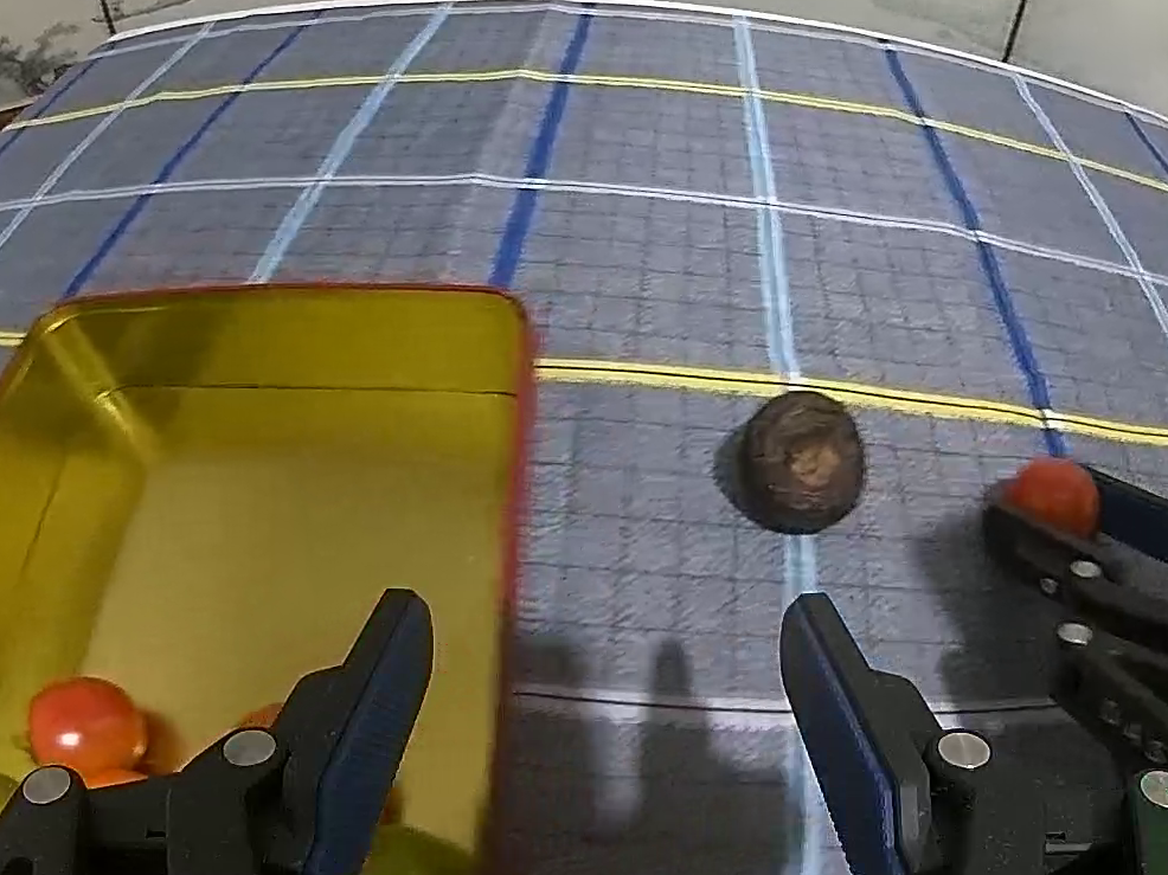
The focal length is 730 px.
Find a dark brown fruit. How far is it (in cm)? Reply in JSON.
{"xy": [800, 449], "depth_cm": 19.7}
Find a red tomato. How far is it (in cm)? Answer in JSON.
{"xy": [82, 721], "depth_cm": 13.7}
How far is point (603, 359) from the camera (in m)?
0.249
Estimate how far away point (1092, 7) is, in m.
0.614
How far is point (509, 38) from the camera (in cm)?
41.6
